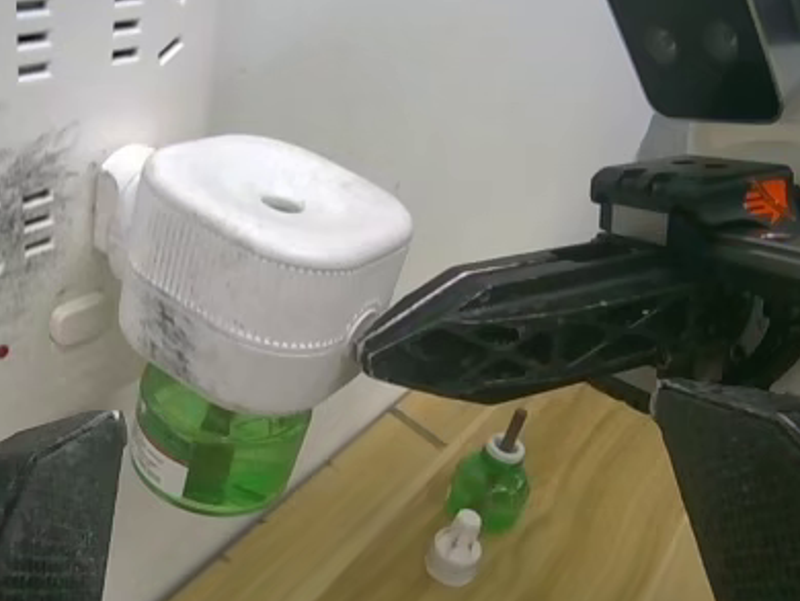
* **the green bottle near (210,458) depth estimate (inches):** 6.9
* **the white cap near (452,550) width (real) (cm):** 2.8
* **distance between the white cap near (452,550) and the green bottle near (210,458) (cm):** 29.2
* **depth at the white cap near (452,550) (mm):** 442
